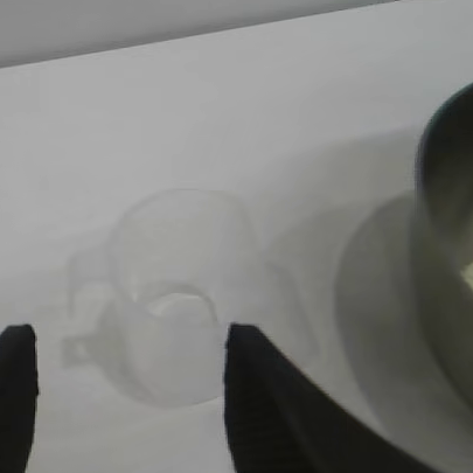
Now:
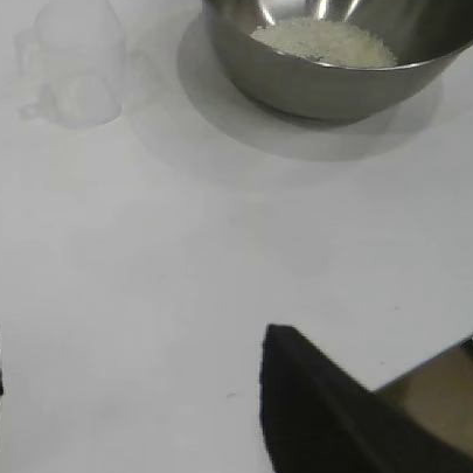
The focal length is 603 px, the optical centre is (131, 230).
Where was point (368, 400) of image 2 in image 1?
on the gripper
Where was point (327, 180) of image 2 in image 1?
out of view
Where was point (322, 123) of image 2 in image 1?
out of view
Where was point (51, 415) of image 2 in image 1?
out of view
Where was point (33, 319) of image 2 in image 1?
out of view
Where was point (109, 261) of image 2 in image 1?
out of view
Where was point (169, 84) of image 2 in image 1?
[320, 337]
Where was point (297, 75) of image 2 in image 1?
out of view
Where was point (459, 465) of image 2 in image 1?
on the gripper
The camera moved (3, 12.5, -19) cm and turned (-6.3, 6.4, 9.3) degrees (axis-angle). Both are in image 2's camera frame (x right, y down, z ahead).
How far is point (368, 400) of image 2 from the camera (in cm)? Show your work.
Match in image 1: it moves with the camera, so can't triangulate
Depth by eye ≈ 9.2 cm
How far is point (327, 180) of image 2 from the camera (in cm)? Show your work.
Match in image 1: out of view, so can't triangulate
Depth by eye ≈ 43.3 cm
